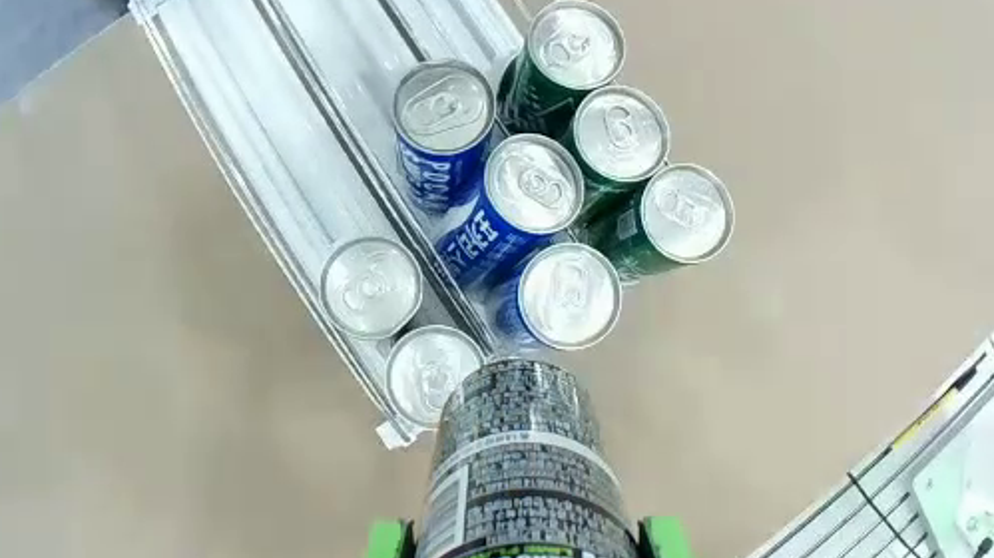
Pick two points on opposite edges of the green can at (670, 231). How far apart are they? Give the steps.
Real span ~ 4.7 cm
Edge pixels: (639, 192), (696, 264)
Apparent span = sqrt((696 - 639)**2 + (264 - 192)**2) = 92 px
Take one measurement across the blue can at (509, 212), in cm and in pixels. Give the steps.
Real span ~ 4.0 cm
Edge pixels: (483, 179), (535, 245)
Apparent span = sqrt((535 - 483)**2 + (245 - 179)**2) = 84 px
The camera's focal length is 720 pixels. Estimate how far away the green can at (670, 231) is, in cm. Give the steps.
Distance from the camera = focal length * real span / apparent span = 720 * 4.7 / 92 = 36.8 cm
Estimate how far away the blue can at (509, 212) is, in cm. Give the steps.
Distance from the camera = focal length * real span / apparent span = 720 * 4.0 / 84 = 34.3 cm
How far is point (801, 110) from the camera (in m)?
0.53
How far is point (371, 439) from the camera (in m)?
0.47
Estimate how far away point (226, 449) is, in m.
0.45
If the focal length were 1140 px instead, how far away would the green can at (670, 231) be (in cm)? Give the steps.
Distance from the camera = focal length * real span / apparent span = 1140 * 4.7 / 92 = 58.2 cm
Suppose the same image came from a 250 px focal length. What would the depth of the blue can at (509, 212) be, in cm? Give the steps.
Distance from the camera = focal length * real span / apparent span = 250 * 4.0 / 84 = 11.9 cm
